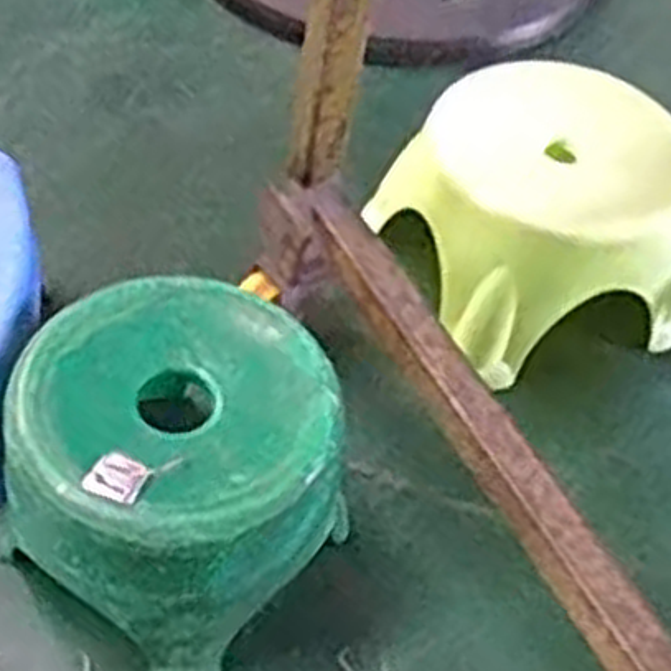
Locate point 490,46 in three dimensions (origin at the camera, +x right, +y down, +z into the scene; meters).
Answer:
(0.164, -0.309, 1.341)

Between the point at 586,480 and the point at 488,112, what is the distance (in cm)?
32.8

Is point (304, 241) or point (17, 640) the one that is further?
point (304, 241)

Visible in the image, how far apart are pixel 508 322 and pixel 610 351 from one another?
0.492 feet

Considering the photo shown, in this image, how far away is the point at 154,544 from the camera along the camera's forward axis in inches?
27.41

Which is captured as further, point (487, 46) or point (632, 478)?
point (487, 46)

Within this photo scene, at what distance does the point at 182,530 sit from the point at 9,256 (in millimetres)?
259

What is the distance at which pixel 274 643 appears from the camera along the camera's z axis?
32.55 inches

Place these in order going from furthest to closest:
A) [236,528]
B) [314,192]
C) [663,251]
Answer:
[663,251] → [314,192] → [236,528]

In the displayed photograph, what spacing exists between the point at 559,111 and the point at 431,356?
340 mm

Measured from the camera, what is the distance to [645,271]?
1.00 metres

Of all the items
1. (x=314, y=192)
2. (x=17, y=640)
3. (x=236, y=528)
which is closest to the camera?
(x=236, y=528)

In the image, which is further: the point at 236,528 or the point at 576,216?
the point at 576,216

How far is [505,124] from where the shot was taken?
1.06 metres

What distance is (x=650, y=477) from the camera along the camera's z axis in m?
0.96

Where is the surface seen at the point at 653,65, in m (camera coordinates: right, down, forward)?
(0.338, -0.288, 1.357)

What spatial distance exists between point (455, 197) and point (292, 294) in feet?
0.49

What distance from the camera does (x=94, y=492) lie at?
703 mm

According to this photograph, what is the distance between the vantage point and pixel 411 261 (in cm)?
106.2

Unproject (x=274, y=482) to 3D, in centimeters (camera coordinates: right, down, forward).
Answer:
(-3.7, 8.8, 72.3)

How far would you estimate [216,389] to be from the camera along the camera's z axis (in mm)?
774

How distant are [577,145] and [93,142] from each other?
0.45 meters

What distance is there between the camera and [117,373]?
2.536 feet
